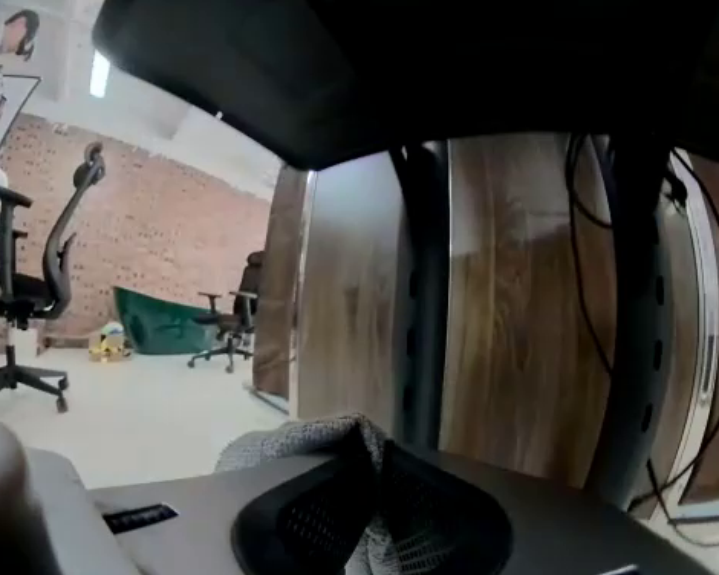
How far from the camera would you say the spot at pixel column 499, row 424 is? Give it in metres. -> About 0.25 metres from the camera.
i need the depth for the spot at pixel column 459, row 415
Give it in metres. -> Close to 0.29 metres.
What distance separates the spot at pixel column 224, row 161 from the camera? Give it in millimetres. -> Depth: 3581 millimetres.
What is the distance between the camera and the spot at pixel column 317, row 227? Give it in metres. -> It's roughly 0.57 metres from the lens.
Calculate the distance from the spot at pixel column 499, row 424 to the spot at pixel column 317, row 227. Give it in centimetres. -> Close to 56 centimetres.
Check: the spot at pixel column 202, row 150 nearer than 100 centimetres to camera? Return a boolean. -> false
